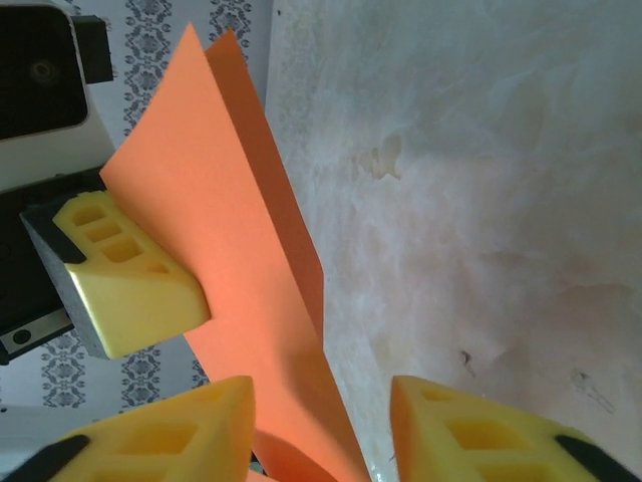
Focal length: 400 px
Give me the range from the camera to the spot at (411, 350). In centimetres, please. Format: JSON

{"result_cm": 19.9}

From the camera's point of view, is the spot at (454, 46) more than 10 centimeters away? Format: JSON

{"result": true}

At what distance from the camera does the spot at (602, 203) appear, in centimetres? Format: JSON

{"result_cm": 10.9}

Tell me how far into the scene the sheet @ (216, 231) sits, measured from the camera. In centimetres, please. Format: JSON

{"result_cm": 9.9}

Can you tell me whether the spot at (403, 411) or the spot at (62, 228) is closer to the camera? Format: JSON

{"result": "spot at (403, 411)"}

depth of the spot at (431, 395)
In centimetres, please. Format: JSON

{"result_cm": 8.0}

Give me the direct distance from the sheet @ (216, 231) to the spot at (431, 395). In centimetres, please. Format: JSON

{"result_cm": 6.3}

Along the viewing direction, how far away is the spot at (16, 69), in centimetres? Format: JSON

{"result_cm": 11.9}

